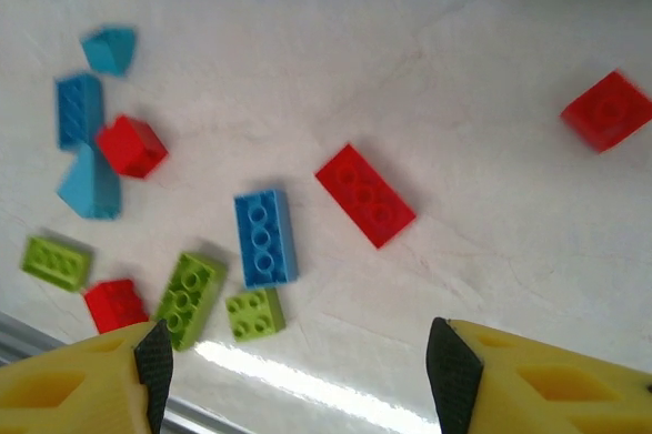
Query: A tight bounding box around the loose bricks at 264,235 must grow to also include the long red brick at 363,193. Which side edge has to be pushed outward, the left or right one?
Result: Right
Query: Sliding the long red brick at 363,193 straight sideways in the image until it meets the loose bricks at 264,235, which direction would it travel: right or left?
Result: Left
